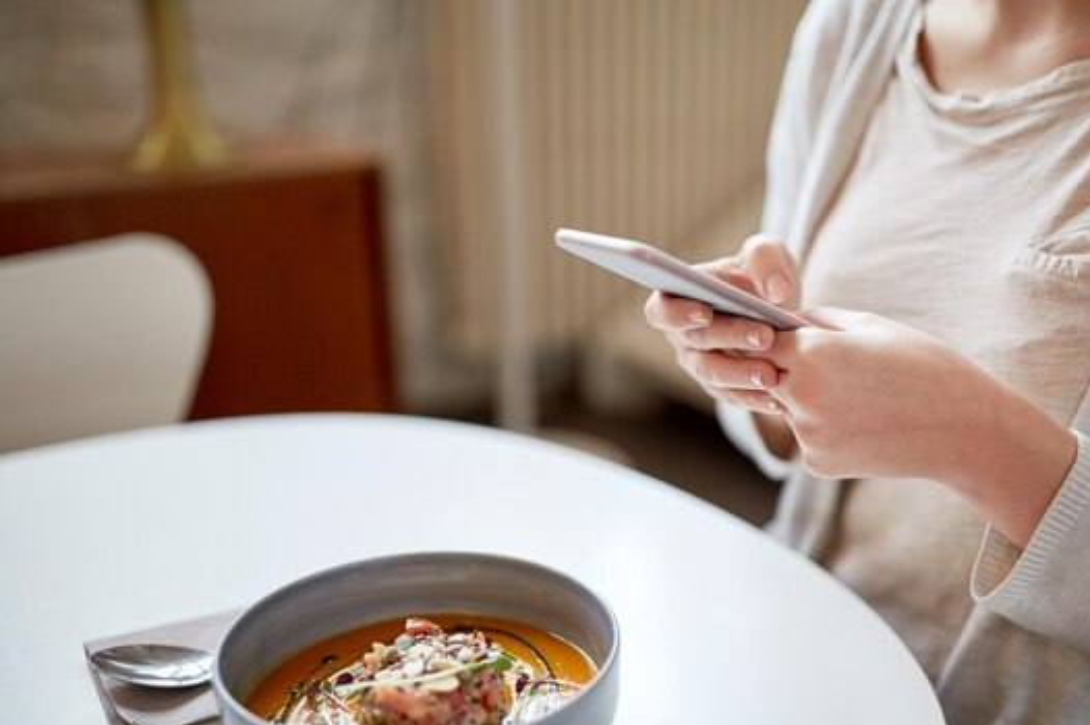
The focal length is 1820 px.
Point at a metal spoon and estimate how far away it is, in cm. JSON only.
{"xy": [154, 665], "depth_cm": 86.1}
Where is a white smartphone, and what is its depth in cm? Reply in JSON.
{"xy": [672, 276], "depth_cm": 79.9}
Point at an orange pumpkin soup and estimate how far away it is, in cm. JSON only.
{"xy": [419, 680], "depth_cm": 75.4}
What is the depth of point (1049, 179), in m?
0.99
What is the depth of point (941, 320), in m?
1.03
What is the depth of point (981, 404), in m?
0.86
